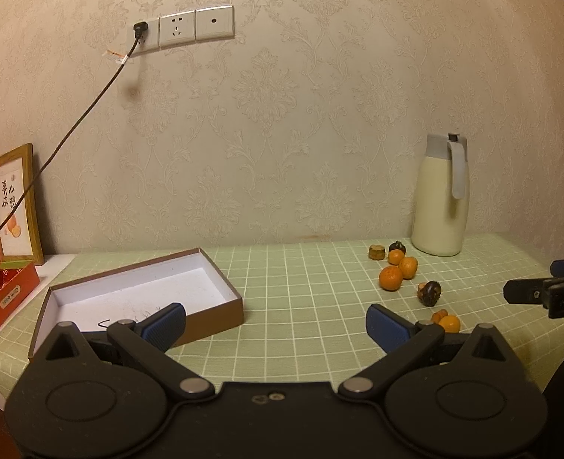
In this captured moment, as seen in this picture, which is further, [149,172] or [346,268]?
[149,172]

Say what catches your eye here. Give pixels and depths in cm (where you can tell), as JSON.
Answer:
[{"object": "black cable", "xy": [81, 118]}, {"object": "oranges", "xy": [391, 278], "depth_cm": 43.3}, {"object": "red box", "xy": [8, 293]}, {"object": "open brown box", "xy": [142, 285], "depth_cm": 47.5}]

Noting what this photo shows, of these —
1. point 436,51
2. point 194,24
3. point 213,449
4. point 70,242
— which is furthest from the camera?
point 70,242

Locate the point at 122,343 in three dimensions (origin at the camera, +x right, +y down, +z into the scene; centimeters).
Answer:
(-5.1, 3.6, 7.3)

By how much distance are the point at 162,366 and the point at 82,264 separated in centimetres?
67.4

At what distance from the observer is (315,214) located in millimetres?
646

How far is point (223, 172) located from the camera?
1.980 feet

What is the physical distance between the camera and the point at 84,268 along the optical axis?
0.536 m

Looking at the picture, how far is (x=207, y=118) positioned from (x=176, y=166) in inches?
5.11

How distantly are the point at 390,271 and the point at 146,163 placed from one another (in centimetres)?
56.5

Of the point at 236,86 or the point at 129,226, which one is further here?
the point at 129,226

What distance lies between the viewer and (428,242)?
552 mm

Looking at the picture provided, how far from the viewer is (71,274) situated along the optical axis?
19.83 inches

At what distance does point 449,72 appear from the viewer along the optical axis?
53.4cm

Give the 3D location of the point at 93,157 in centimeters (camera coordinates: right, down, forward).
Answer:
(-46.9, -18.4, 56.4)

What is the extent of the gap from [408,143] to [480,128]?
0.830 feet

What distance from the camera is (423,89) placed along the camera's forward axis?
21.70 inches

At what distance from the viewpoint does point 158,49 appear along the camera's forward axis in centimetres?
49.2
